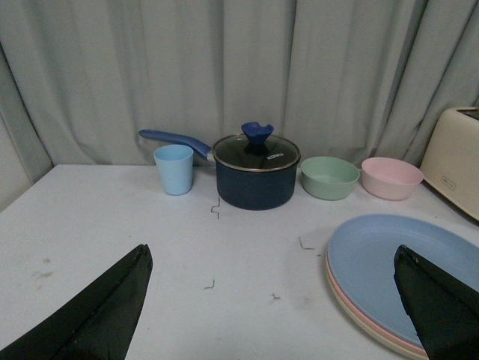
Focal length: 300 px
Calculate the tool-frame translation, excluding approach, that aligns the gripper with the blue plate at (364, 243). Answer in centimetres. Right: 18.8cm / down: 24.2cm
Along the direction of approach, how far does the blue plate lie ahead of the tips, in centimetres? Approximately 27.8cm
